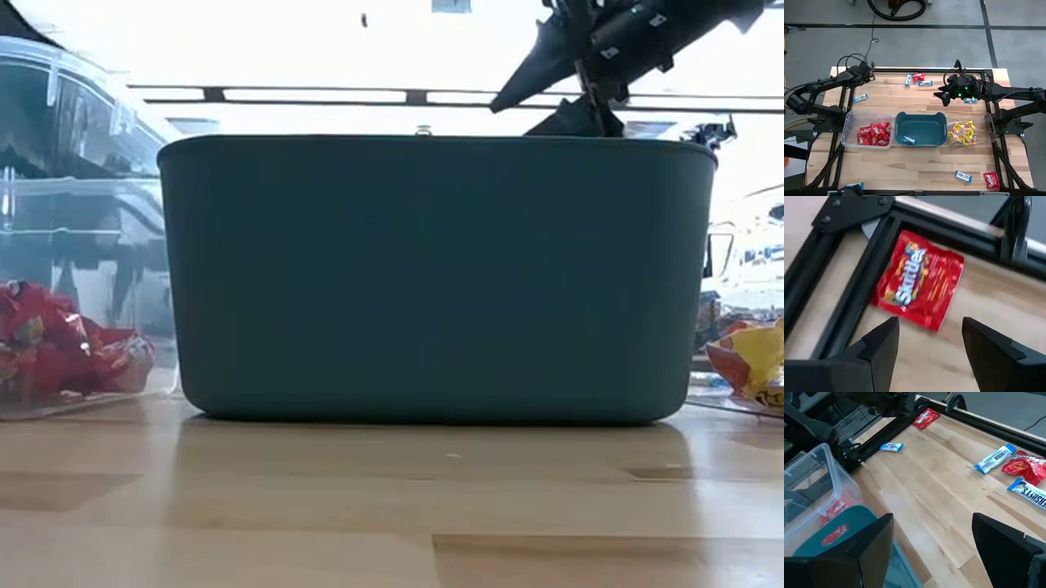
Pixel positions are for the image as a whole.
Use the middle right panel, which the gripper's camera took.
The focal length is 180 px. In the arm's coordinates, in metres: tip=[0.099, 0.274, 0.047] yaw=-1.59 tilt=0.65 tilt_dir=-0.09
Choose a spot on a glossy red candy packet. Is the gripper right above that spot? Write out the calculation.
Glossy red candy packet: at (918, 280)
Going straight down, the gripper lands at: (924, 334)
Gap right in the image ≈ -0.006 m
Gap up in the image ≈ 0.049 m
Image right, in the arm's axes = (cos(yaw), sin(yaw)) = (cos(-1.59), sin(-1.59)) = (-0.019, -1.000)
Image up, in the arm's axes = (-sin(yaw), cos(yaw)) = (1.000, -0.019)
Move = gap right × image right + gap up × image up = -0.006 × (-0.019, -1.000) + 0.049 × (1.000, -0.019) = (0.049, 0.005) m
Target = tip + move = (0.099, 0.274) + (0.049, 0.005) = (0.148, 0.279) m
Length of the move = √(0.049² + 0.005²) = 0.049 m
Lined up (within 0.02 m)? 0.049 ≥ 0.02, so no
